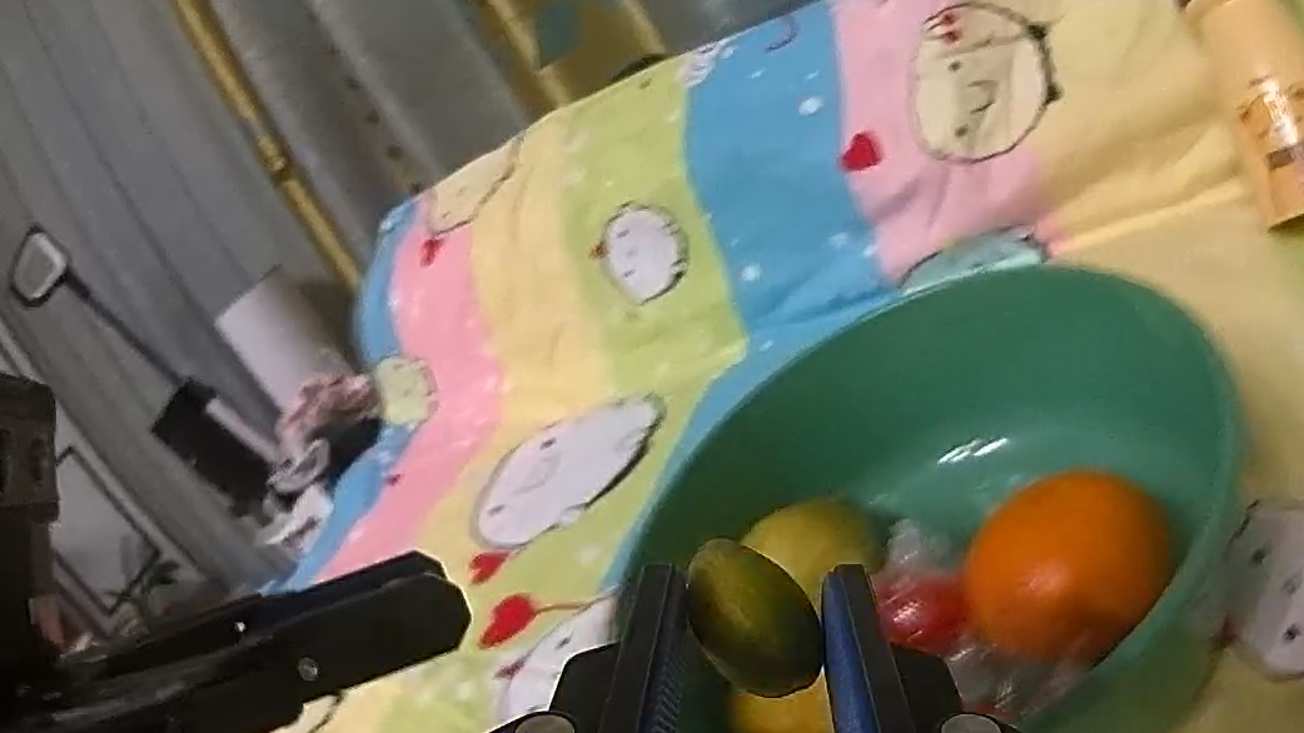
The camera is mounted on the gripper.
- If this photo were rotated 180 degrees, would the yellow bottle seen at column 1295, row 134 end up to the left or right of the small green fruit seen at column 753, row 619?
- left
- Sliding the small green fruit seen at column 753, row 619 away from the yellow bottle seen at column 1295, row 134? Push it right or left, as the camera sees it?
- left
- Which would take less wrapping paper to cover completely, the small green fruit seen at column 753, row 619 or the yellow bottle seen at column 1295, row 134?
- the small green fruit
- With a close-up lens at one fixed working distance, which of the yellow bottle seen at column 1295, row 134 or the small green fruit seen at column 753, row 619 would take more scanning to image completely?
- the yellow bottle
